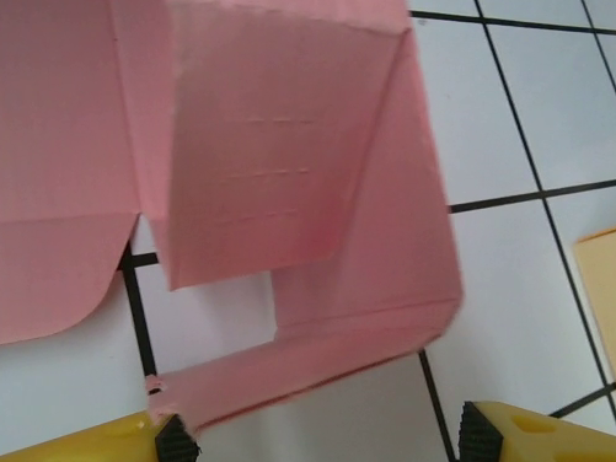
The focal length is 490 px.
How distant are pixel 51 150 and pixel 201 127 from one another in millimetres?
98

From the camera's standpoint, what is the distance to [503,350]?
0.675ft

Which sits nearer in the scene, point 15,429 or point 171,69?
point 171,69

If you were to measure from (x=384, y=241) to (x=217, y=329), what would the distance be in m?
0.079

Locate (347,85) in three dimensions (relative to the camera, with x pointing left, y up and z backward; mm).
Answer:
(-7, 24, -82)

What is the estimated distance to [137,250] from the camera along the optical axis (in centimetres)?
15.5

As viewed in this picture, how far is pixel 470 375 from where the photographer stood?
19.5 centimetres

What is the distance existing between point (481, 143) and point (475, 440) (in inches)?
7.08

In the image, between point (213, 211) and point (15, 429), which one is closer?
point (213, 211)

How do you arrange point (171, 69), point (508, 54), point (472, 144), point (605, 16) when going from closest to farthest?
point (171, 69) → point (472, 144) → point (508, 54) → point (605, 16)

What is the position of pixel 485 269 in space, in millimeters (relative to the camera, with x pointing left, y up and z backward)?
(-79, -17, -214)

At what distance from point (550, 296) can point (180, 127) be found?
0.208m

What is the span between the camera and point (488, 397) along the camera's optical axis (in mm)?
196

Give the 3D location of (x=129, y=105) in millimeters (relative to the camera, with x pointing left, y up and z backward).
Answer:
(59, 42, -164)

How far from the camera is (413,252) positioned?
0.308 ft

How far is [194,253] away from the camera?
0.337 feet

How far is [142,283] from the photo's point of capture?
153mm

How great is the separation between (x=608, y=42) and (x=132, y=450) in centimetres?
36.2

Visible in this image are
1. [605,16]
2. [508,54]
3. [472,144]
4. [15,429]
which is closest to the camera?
[15,429]

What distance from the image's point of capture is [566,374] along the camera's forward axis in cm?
21.7

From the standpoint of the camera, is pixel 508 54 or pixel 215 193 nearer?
pixel 215 193

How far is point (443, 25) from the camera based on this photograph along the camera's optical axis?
0.248m

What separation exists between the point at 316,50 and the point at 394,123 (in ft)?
0.069
